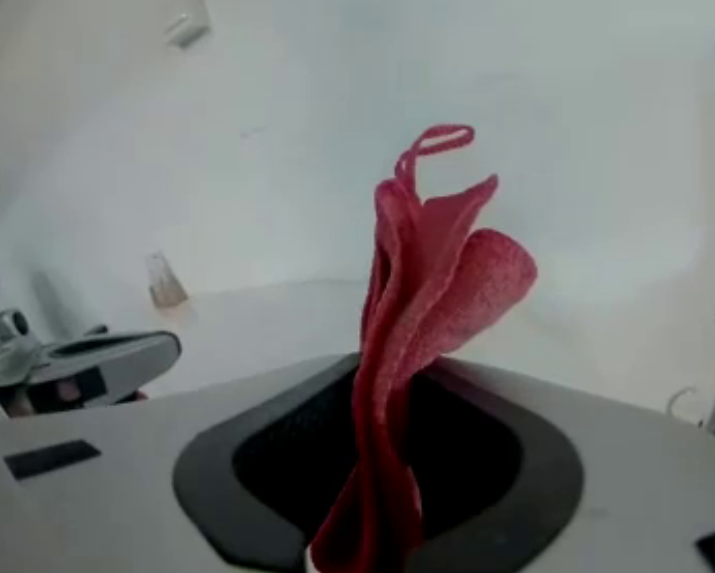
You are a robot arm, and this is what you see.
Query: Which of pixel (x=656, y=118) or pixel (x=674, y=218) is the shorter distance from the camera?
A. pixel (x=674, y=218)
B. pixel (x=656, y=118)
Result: B. pixel (x=656, y=118)
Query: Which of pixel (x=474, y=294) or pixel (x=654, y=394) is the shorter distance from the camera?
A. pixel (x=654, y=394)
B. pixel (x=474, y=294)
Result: B. pixel (x=474, y=294)
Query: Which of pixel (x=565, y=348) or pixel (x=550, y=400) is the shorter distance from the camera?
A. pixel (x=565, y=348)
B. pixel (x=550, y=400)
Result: B. pixel (x=550, y=400)
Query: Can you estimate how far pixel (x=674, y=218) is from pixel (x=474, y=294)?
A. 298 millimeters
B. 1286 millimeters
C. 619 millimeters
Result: C. 619 millimeters
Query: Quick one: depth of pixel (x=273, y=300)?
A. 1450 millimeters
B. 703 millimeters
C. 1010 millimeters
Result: B. 703 millimeters
